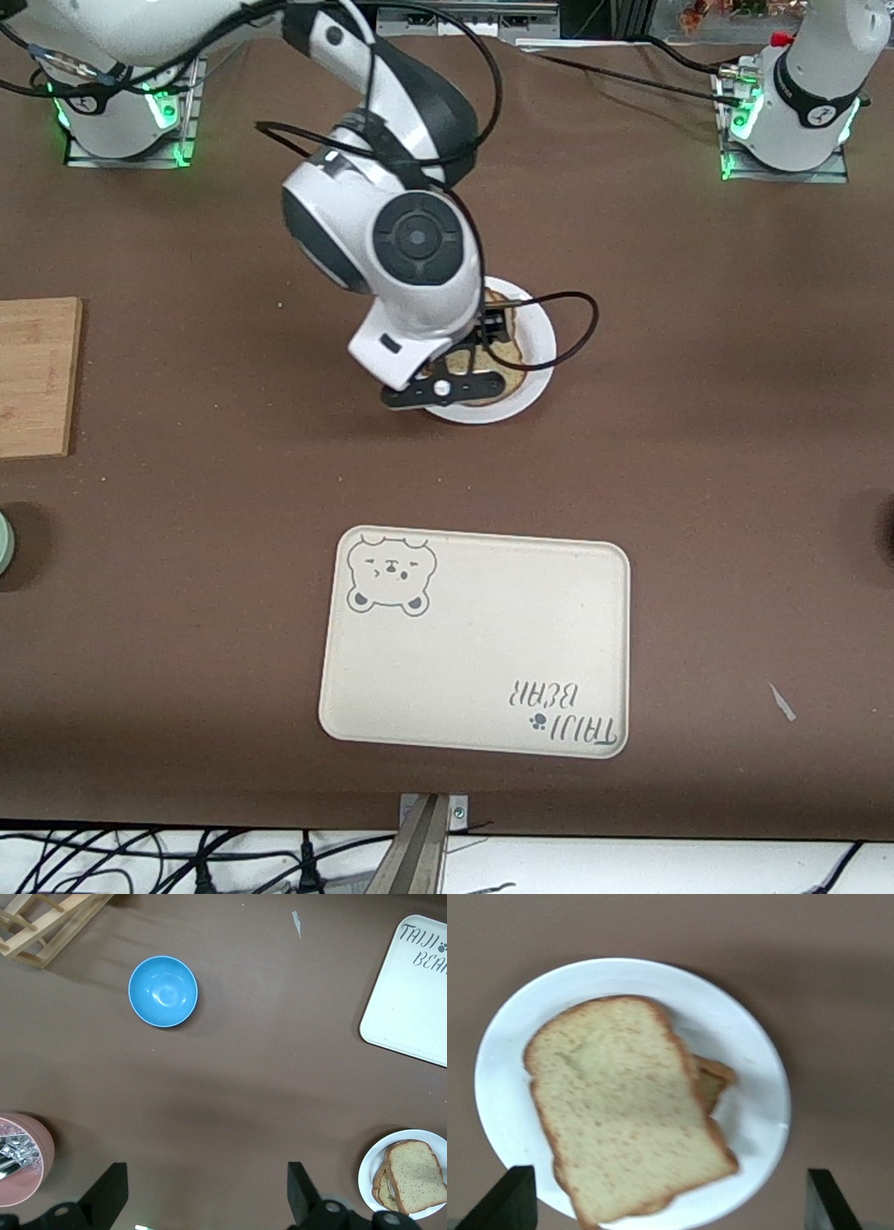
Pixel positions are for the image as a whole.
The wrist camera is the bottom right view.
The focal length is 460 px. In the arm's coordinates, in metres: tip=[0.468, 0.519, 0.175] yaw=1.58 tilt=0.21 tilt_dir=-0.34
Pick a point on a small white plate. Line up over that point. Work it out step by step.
Small white plate: pixel (756, 1083)
Where the gripper would land: (704, 1028)
Offset right in the image ≈ 0.037 m
Offset up in the image ≈ -0.040 m
Image right, in the arm's axes = (cos(yaw), sin(yaw)) = (cos(1.58), sin(1.58)) = (-0.009, 1.000)
Image up, in the arm's axes = (-sin(yaw), cos(yaw)) = (-1.000, -0.009)
Move = offset right × image right + offset up × image up = 0.037 × (-0.009, 1.000) + (-0.040) × (-1.000, -0.009) = (0.040, 0.037) m
Target = tip + move = (0.468, 0.519) + (0.040, 0.037) = (0.508, 0.556) m
Distance to move = √(0.040² + 0.037²) = 0.054 m
Lined up before the move (within 0.02 m)? 0.054 ≥ 0.02, so no
